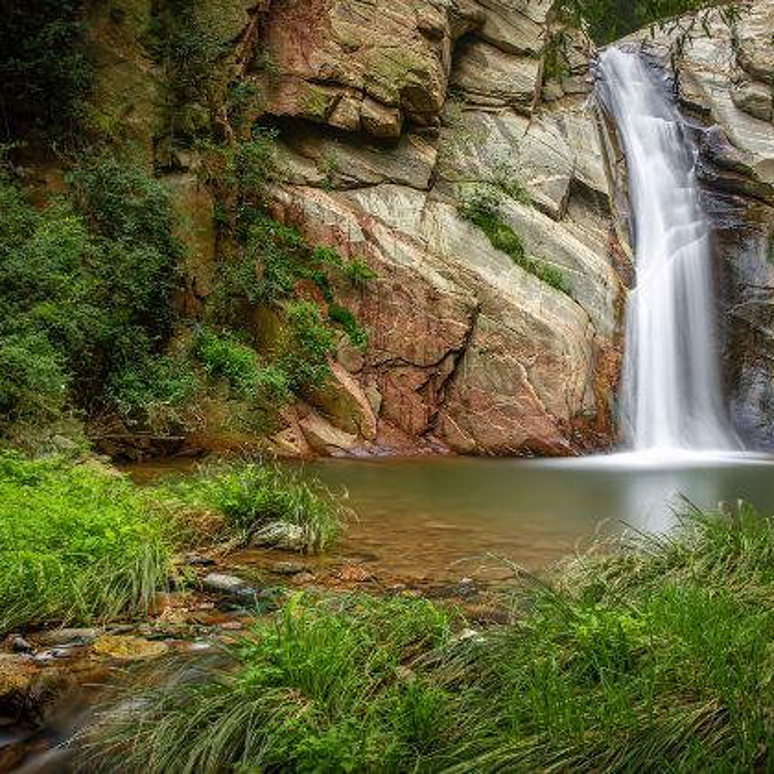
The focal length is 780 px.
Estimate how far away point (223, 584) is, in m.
5.406
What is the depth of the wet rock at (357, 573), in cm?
594.1
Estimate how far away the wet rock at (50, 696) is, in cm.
372.9
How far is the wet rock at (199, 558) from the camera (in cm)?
594.9
